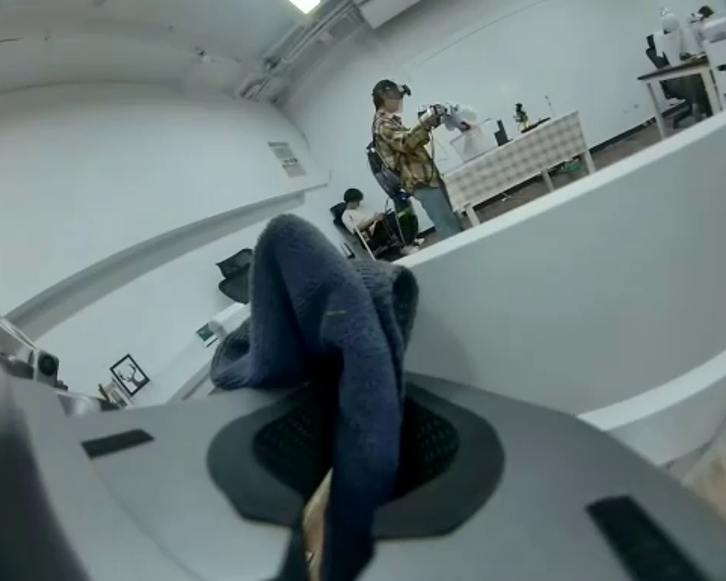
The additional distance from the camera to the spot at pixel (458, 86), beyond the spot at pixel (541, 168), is 0.99 m.
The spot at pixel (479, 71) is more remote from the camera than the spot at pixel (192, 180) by 0.35 m.
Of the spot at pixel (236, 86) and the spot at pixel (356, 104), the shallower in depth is the spot at pixel (236, 86).
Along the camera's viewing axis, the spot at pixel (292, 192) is 2.51 m out.
